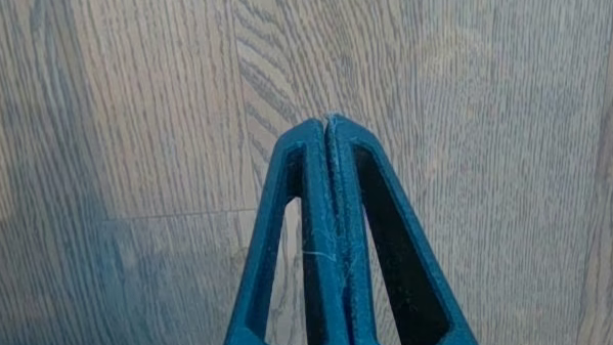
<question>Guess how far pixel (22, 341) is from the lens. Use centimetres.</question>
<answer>56.3 cm.</answer>
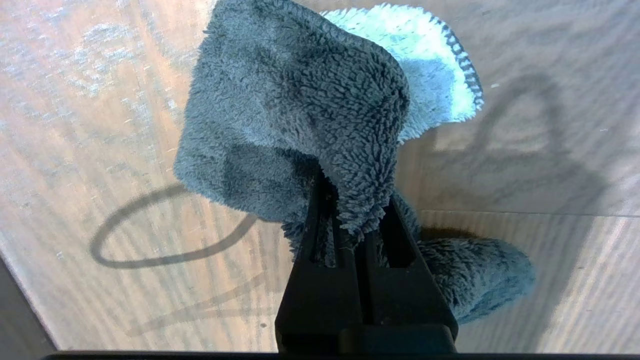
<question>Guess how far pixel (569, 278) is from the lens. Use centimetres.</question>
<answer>16.8 cm.</answer>
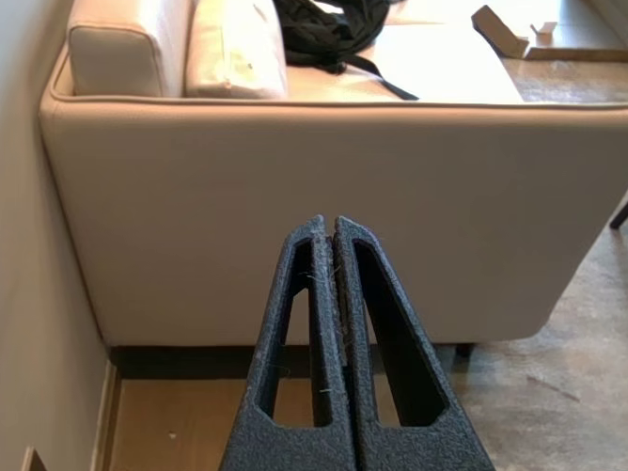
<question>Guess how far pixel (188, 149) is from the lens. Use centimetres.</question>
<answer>81.4 cm.</answer>
